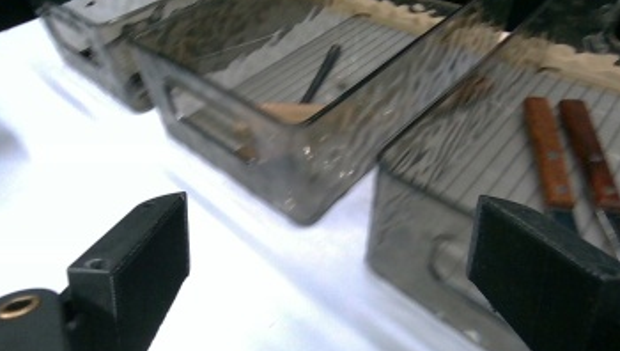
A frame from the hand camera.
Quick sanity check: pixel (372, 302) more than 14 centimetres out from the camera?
yep
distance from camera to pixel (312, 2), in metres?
0.361
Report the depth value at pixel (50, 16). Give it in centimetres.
32.3
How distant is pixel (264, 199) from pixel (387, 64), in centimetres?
10.5
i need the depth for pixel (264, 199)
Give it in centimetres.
23.9
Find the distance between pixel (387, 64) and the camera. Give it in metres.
0.205
